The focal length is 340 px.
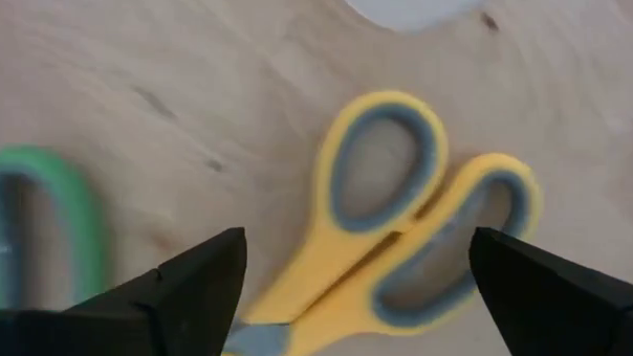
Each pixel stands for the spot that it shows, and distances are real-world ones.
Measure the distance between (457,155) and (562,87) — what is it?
0.047 m

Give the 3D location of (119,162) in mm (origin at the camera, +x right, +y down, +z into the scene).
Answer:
(-67, -5, 118)

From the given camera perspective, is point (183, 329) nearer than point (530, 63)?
Yes

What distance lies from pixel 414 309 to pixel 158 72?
0.129 m

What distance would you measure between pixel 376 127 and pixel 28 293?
0.137 metres

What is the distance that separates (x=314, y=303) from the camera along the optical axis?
0.423ft

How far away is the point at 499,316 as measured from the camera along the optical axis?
0.088 metres

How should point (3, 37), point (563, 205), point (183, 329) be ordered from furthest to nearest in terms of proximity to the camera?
point (563, 205), point (3, 37), point (183, 329)

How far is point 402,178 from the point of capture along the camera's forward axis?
0.125 m

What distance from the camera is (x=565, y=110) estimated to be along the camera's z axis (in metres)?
0.125

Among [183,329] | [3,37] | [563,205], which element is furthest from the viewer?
[563,205]

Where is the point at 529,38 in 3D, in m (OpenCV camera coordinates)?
(0.078, -0.051, 0.120)

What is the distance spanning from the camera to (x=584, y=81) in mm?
123

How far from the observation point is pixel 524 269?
0.256 ft

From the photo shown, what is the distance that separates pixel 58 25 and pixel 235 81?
0.188 feet

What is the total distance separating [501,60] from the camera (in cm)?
12.0

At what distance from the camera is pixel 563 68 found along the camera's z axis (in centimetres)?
12.2

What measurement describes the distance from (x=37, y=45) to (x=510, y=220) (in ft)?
0.572

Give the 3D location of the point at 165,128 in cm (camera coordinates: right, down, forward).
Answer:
(-5.2, -1.7, 11.7)

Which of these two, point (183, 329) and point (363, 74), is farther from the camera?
point (363, 74)

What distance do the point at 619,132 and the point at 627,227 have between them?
4.0 centimetres

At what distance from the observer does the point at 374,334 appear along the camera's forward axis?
0.133 meters
